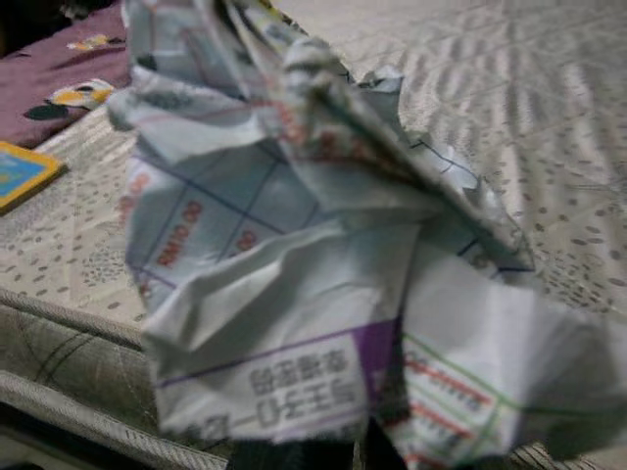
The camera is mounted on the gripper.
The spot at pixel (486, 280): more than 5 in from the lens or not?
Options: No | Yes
No
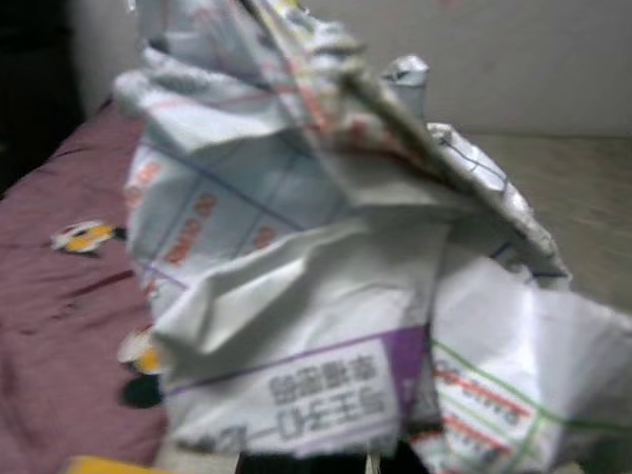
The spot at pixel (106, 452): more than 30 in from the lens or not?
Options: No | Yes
No
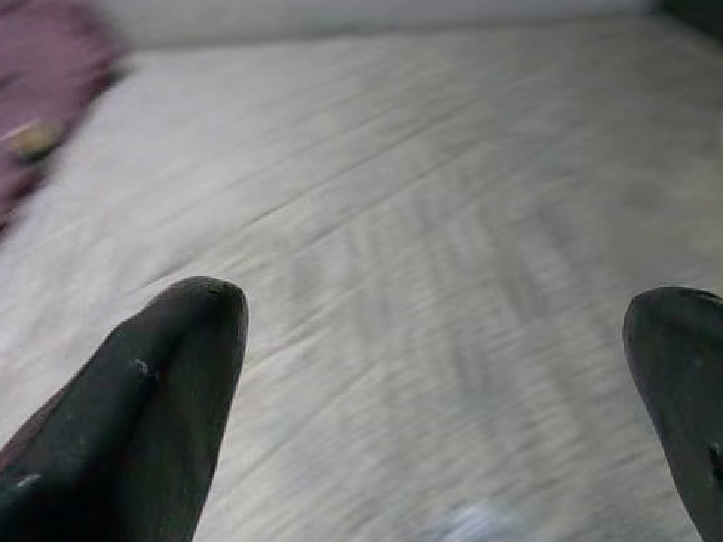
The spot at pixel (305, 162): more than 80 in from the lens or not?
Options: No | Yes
No
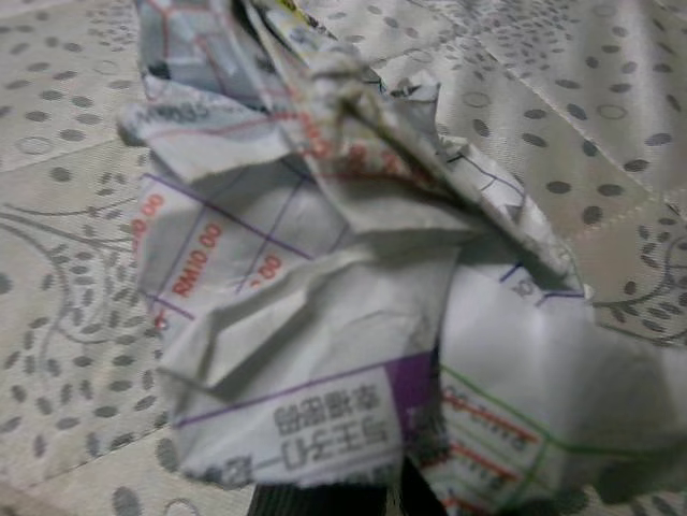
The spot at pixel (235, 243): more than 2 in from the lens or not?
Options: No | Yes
Yes
